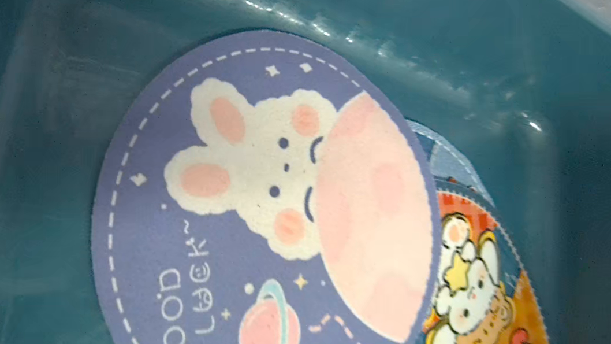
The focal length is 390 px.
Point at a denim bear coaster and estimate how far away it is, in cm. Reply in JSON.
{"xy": [476, 313], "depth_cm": 22.4}
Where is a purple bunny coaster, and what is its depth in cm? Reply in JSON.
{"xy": [261, 240], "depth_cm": 17.1}
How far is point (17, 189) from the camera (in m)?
0.15
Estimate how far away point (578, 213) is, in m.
0.25
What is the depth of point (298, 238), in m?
0.18
